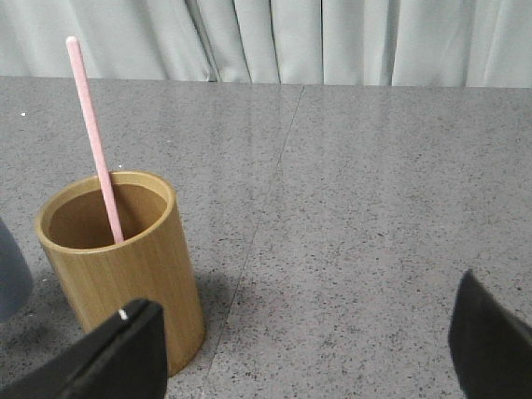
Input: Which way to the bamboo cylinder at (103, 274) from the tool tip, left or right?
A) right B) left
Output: B) left
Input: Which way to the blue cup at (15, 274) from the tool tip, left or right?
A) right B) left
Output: B) left
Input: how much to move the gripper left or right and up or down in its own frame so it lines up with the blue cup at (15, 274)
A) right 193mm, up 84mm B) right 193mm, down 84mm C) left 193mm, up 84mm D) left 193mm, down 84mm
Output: D) left 193mm, down 84mm
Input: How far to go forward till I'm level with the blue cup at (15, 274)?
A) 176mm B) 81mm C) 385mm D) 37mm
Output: A) 176mm
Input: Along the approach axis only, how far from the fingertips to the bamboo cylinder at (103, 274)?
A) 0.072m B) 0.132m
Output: B) 0.132m
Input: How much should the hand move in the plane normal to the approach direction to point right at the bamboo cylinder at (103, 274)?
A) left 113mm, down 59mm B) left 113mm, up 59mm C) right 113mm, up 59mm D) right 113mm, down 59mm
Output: A) left 113mm, down 59mm
